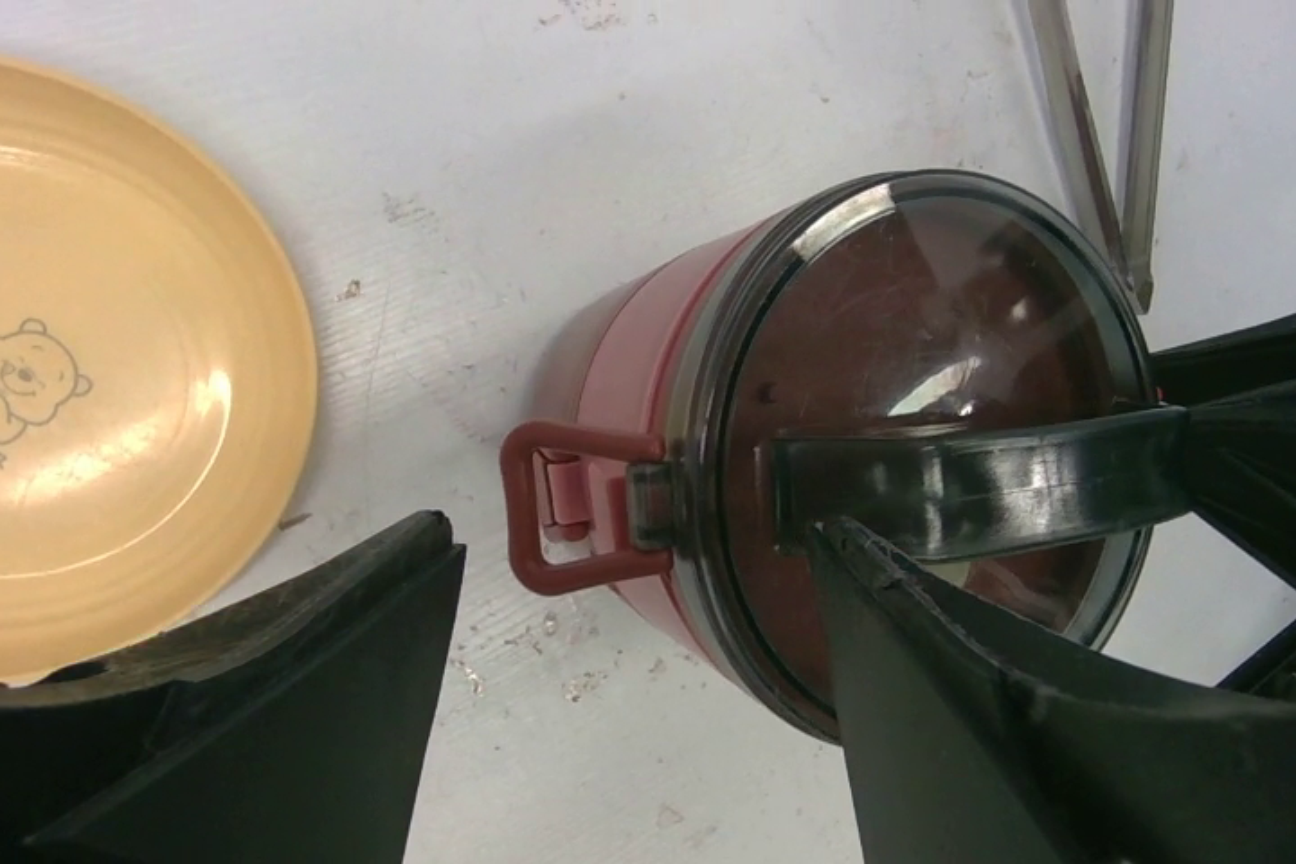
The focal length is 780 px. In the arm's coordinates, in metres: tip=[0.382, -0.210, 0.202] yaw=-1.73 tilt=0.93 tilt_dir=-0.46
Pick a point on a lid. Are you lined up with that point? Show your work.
Lid: at (938, 323)
Going straight down, the gripper lands at: (484, 475)
Error right in the image ≈ 0.080 m
Error up in the image ≈ 0.044 m
Image right, in the arm's axes = (cos(yaw), sin(yaw)) = (cos(-1.73), sin(-1.73)) = (-0.159, -0.987)
Image up, in the arm's axes = (-sin(yaw), cos(yaw)) = (0.987, -0.159)
Move = error right × image right + error up × image up = 0.080 × (-0.159, -0.987) + 0.044 × (0.987, -0.159) = (0.031, -0.086) m
New position = tip + move = (0.382, -0.210) + (0.031, -0.086) = (0.413, -0.296) m
Length of the move = √(0.031² + (-0.086)²) = 0.091 m
Lined up (within 0.02 m)? 0.091 ≥ 0.02, so no
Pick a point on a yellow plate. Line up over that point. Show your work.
Yellow plate: at (112, 350)
Going straight down, the gripper lands at: (484, 475)
Error right in the image ≈ -0.132 m
Error up in the image ≈ 0.047 m
Image right, in the arm's axes = (cos(yaw), sin(yaw)) = (cos(-1.73), sin(-1.73)) = (-0.159, -0.987)
Image up, in the arm's axes = (-sin(yaw), cos(yaw)) = (0.987, -0.159)
Move = error right × image right + error up × image up = -0.132 × (-0.159, -0.987) + 0.047 × (0.987, -0.159) = (0.067, 0.123) m
New position = tip + move = (0.382, -0.210) + (0.067, 0.123) = (0.449, -0.087) m
Length of the move = √(0.067² + 0.123²) = 0.140 m
Lined up to begin with (within 0.02 m)? 0.140 ≥ 0.02, so no
